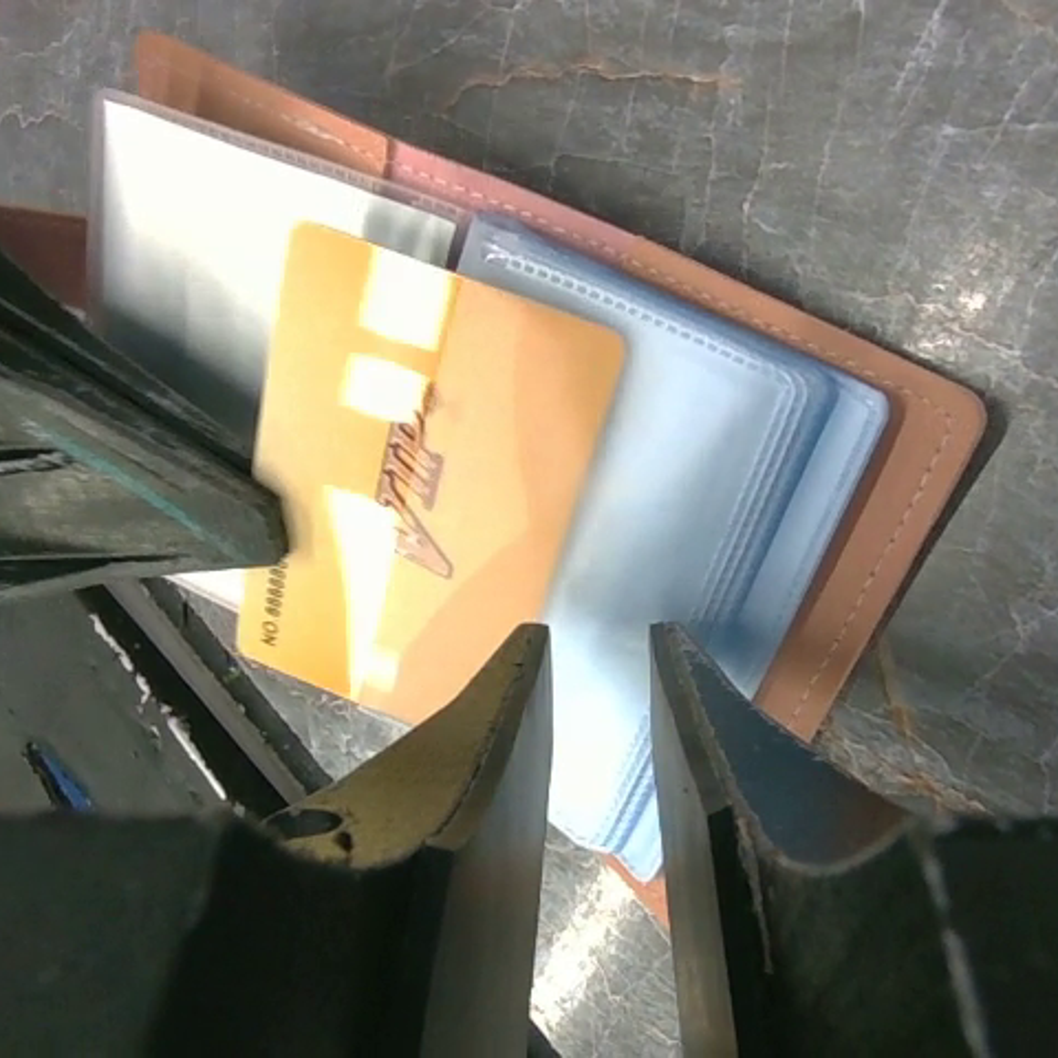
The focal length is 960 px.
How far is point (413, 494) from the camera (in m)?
0.16
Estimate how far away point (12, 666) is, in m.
0.32
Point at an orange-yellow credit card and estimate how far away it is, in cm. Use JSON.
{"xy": [437, 380], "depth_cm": 14.9}
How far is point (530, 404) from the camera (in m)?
0.15
